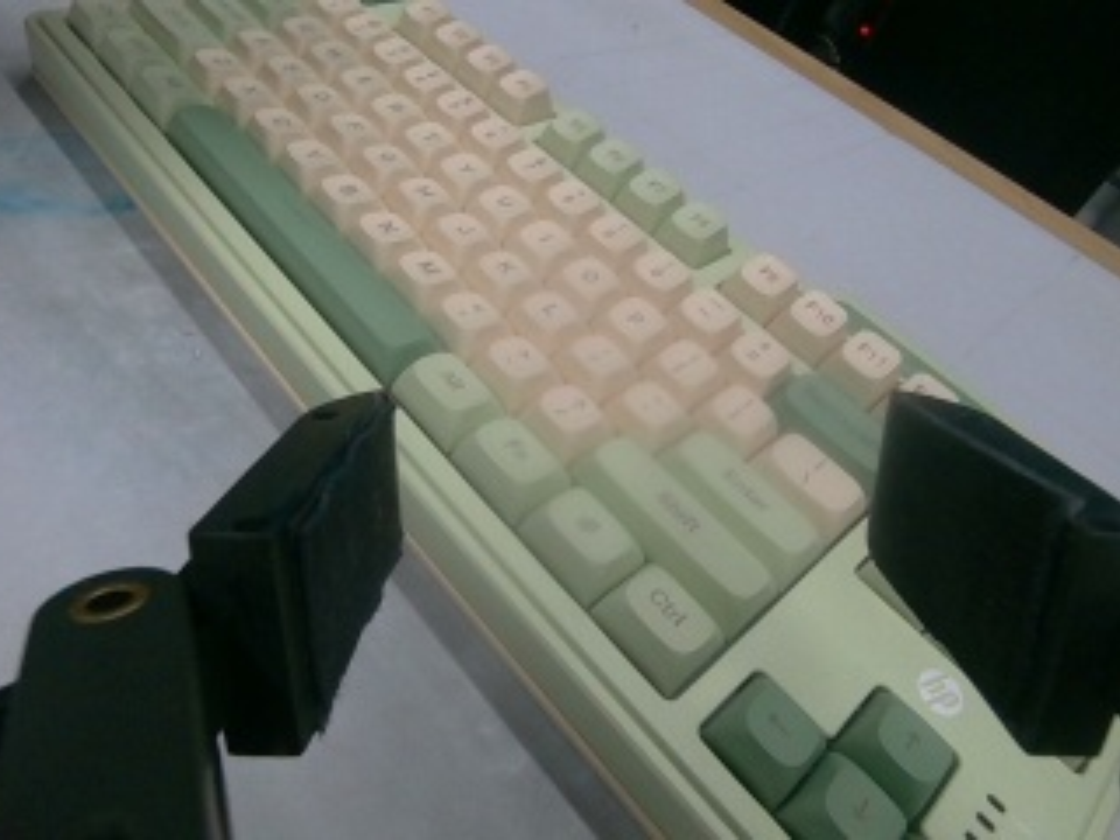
From the camera's view, the green space bar is on which side of the Ctrl key at [652, 617]: right or left?
Answer: left
To slide the green space bar away from the Ctrl key at [652, 617], which way do I push it, right or left, from the camera's view?
Answer: left
Would a line sliding down from the top of the photo reach the Ctrl key at [652, 617] before the green space bar?
Answer: no
